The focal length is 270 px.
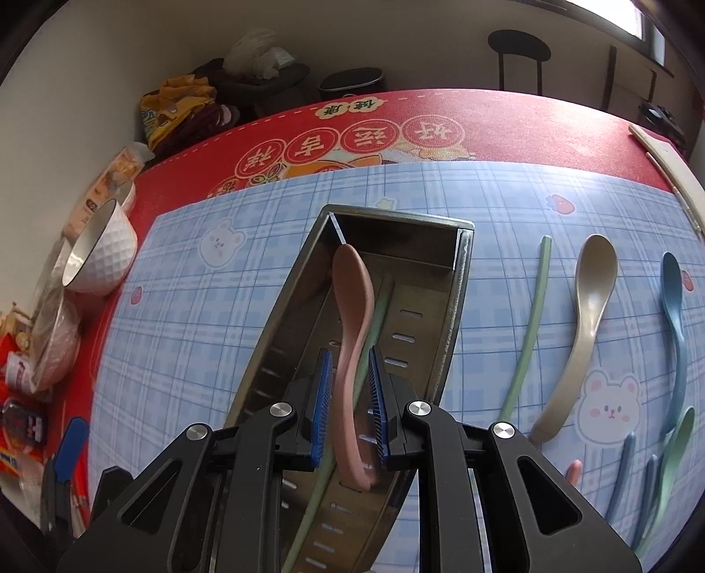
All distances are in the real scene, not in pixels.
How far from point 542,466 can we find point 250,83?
1.004 metres

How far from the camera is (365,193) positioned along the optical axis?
22.8cm

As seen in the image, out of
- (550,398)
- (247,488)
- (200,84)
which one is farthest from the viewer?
(200,84)

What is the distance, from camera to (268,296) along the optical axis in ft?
0.663

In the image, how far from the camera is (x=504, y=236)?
17.5cm

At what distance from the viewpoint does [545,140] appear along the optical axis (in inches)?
8.42

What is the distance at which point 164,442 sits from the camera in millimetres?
164

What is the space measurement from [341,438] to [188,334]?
16.2 cm

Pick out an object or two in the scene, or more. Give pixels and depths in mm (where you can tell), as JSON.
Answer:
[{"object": "green spoon", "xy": [674, 449]}, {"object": "blue spoon", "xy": [674, 318]}, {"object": "pale green chopstick", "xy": [375, 326], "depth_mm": 169}, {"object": "beige spoon", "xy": [586, 318]}, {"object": "pink spoon", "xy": [352, 318], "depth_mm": 159}]

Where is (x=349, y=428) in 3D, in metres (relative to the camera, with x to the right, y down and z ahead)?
(0.001, 0.068, 0.127)

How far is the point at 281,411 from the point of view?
76mm

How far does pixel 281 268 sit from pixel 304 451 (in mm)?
165

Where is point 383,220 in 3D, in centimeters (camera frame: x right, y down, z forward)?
(2.2, -4.4, 16.0)

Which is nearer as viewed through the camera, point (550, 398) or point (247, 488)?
point (247, 488)

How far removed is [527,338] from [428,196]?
0.136 metres

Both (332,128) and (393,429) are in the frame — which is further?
(332,128)

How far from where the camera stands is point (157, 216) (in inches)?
12.89

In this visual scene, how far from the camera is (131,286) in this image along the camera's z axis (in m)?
0.269
